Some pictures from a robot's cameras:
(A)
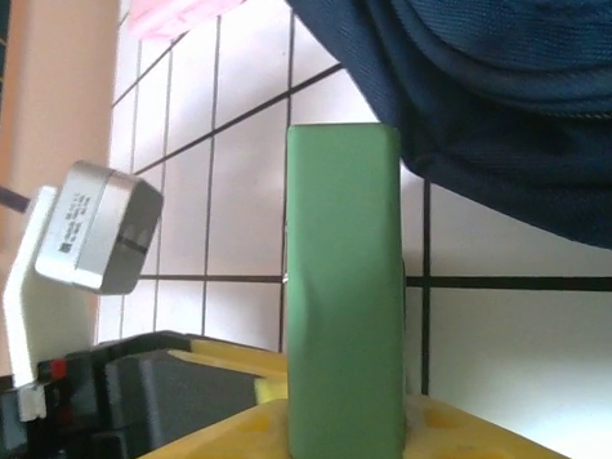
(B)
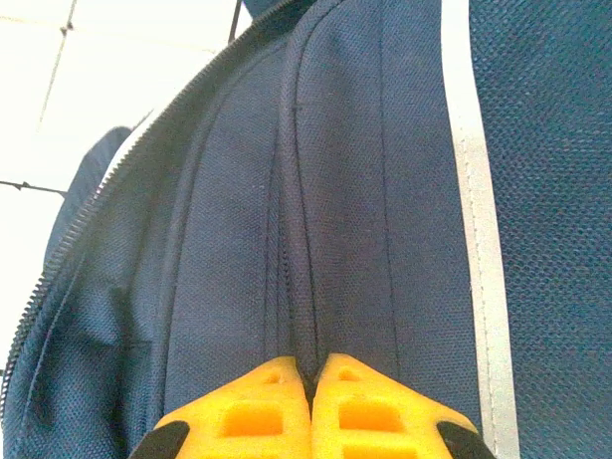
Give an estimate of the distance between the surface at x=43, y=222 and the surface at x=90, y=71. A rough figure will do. Roughly 94 mm.
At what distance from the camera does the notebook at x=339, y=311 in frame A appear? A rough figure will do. Roughly 73 mm.
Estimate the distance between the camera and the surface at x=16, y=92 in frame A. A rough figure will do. Roughly 616 mm.
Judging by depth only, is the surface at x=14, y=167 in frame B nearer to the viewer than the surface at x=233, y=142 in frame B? No.
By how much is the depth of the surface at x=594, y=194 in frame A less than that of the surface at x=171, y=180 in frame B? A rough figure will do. 48 mm.
